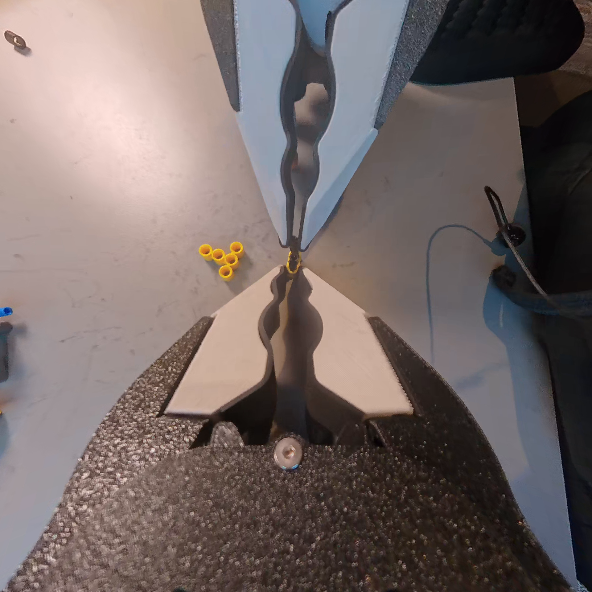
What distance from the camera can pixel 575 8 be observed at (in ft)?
0.674

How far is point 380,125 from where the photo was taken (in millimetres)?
106

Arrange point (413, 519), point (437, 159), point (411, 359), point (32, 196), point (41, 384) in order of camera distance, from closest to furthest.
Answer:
point (413, 519) → point (411, 359) → point (41, 384) → point (32, 196) → point (437, 159)

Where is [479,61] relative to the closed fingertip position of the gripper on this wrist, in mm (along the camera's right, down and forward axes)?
(142, -168, 40)

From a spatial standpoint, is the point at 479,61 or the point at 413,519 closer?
the point at 413,519

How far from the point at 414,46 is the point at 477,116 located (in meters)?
0.151

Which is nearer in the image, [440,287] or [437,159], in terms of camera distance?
[440,287]

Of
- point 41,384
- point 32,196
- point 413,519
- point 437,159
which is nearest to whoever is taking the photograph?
point 413,519

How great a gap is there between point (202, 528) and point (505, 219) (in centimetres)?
22.3

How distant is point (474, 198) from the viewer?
0.177 metres

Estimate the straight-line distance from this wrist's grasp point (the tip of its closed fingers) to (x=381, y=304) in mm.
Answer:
57

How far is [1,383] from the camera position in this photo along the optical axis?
128 millimetres

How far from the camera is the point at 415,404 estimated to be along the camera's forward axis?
66mm

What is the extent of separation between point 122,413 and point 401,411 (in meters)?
0.071

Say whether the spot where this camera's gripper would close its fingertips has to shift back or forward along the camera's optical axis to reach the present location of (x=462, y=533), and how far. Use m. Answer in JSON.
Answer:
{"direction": "back", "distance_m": 0.111}

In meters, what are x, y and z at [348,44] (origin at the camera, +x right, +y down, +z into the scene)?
(0.020, -0.095, 0.094)

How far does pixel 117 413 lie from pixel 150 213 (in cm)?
13.2

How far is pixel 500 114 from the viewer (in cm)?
19.7

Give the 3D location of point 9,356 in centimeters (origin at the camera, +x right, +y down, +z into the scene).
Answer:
(-15.2, 3.2, 13.2)

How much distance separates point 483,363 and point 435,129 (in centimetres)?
17.2

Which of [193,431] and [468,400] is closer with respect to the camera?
[193,431]

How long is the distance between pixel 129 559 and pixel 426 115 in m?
0.269

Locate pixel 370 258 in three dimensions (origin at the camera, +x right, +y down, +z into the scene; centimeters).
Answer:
(4.8, -2.4, 16.1)

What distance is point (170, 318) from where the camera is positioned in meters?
0.143

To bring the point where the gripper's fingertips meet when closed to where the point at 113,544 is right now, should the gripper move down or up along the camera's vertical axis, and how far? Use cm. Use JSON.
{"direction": "down", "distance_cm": 5.5}

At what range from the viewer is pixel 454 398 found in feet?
0.221

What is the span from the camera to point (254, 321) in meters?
0.094
